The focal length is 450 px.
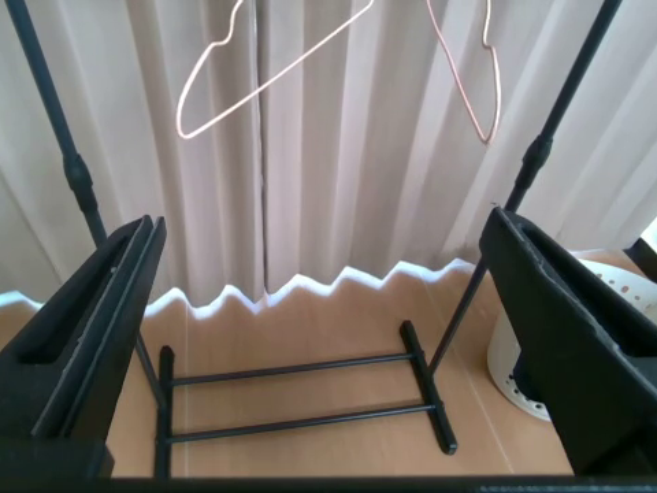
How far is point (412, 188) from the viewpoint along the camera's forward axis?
1.31m

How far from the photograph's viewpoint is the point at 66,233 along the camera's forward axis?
1171 millimetres

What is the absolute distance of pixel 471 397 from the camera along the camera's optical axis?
53.24 inches

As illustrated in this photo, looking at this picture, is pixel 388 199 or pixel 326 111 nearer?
pixel 326 111

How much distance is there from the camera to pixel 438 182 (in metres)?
1.37

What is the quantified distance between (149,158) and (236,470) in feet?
2.69

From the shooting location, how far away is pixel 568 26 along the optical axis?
1080mm

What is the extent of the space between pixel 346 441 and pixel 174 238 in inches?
29.10

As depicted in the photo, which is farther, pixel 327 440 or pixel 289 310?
pixel 289 310

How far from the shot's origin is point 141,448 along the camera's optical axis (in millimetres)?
1142

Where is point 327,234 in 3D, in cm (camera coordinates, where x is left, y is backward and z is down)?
(0.5, -137.0, -3.6)

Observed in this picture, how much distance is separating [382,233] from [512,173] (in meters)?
0.43

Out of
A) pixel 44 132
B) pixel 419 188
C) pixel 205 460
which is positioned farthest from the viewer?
pixel 419 188

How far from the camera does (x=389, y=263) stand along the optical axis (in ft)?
5.06

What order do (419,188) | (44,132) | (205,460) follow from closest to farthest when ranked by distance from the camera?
(44,132) → (205,460) → (419,188)

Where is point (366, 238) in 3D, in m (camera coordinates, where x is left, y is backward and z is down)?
(-0.119, -1.485, -0.025)

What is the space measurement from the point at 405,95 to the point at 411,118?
0.207 ft

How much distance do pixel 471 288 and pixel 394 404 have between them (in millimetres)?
477

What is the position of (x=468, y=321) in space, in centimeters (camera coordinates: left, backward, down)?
(-46.6, -154.6, 25.0)

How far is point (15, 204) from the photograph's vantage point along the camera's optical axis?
1.08 metres

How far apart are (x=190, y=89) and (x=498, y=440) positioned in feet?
3.96

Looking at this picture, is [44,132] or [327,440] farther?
[327,440]

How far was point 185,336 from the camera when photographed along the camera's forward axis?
139.2 centimetres
